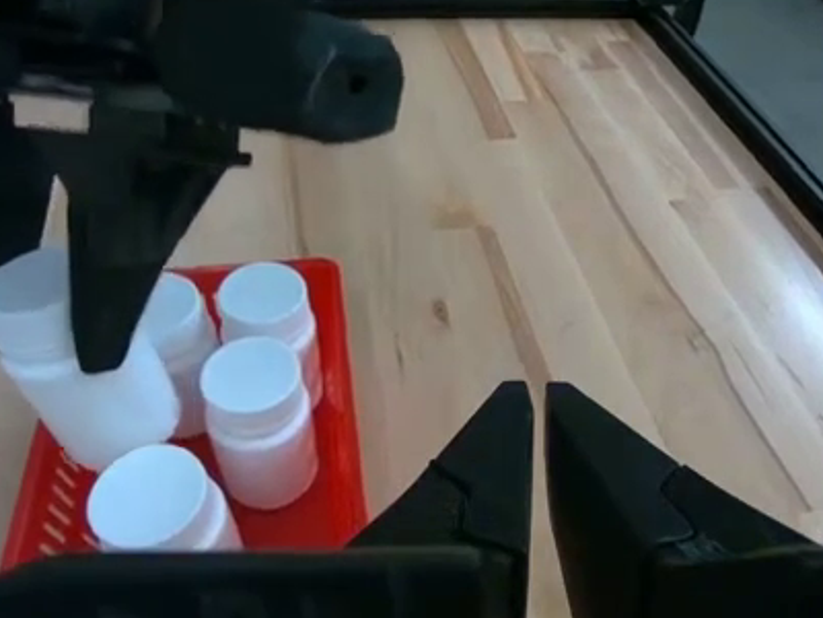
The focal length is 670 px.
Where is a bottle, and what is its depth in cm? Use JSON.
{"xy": [110, 410], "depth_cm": 22.0}
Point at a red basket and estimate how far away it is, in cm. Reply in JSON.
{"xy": [324, 516], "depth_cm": 28.4}
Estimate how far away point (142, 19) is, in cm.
17.3
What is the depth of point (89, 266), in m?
0.187
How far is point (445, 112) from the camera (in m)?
0.523
